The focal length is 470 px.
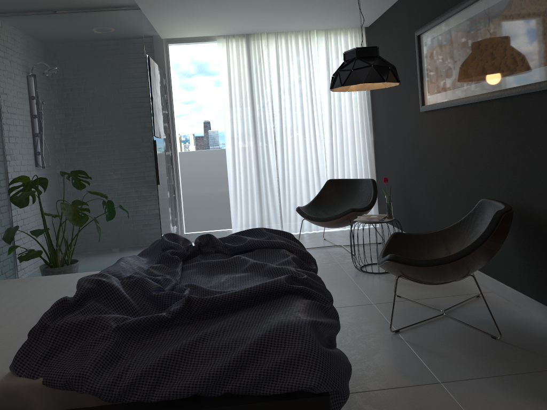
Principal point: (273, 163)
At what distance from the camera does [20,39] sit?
446cm

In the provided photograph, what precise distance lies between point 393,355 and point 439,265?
546 mm

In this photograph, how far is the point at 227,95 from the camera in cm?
578

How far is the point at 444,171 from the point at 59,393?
328cm

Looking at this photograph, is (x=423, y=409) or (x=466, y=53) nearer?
(x=423, y=409)

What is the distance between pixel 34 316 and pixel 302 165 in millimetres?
4030

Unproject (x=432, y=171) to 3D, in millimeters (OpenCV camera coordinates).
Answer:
(1411, 73, 4190)

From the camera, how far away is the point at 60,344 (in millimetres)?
1640

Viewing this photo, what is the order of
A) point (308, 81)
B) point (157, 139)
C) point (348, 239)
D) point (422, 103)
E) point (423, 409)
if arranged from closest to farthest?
point (423, 409) < point (422, 103) < point (157, 139) < point (348, 239) < point (308, 81)

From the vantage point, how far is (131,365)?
1.57 m

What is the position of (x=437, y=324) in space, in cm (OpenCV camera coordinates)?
(98, 97, 282)

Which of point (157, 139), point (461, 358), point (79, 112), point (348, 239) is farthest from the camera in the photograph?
point (348, 239)

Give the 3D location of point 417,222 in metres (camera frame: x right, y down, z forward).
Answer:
(1.42, 0.59, 4.63)

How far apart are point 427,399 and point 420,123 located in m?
2.80

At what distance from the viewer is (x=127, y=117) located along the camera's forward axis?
4559 millimetres

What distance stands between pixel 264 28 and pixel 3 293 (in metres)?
3.90

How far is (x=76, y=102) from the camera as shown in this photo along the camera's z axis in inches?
178

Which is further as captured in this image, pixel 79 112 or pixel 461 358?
pixel 79 112

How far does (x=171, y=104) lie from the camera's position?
577 centimetres

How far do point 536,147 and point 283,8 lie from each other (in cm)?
284

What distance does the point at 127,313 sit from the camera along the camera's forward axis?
1.86m

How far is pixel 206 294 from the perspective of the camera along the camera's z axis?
80.1 inches
